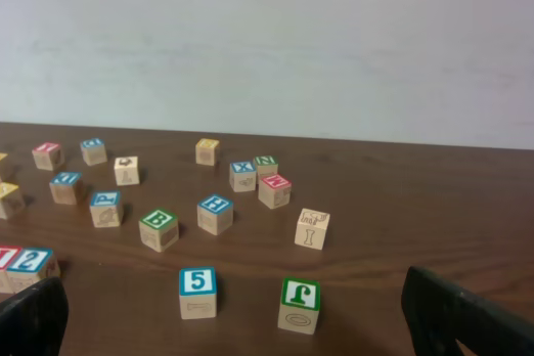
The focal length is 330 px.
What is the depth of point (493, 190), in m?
0.459
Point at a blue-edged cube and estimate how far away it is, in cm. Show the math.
Location: (105, 208)
Edge pixels: (106, 191), (106, 226)
Size in the image = 226 - 191 = 35 px
Real size ~ 4.0 cm
Distance from the camera = focal length * real size / size in the image = 330 * 4.0 / 35 = 37.7 cm
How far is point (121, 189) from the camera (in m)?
0.450
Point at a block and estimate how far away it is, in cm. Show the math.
Location: (196, 277)
Edge pixels: (197, 268), (197, 318)
Size in the image = 318 - 268 = 50 px
Real size ~ 4.1 cm
Distance from the camera = focal length * real size / size in the image = 330 * 4.1 / 50 = 27.1 cm
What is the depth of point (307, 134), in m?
0.610
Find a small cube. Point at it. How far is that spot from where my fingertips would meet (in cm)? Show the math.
Where the fingertips would meet: at (226, 304), depth ~ 9.5 cm
Small cube: at (215, 206), depth ~ 36.7 cm
Forward = object depth - fingertip depth = 36.7 - 9.5 = 27.2 cm
Right of the fingertips ~ -1.2 cm
Down from the fingertips ~ -0.9 cm
Straight-line distance = sqrt(forward**2 + right**2 + down**2) = sqrt(27.2**2 + (-1.2)**2 + (-0.9)**2) = 27.2 cm
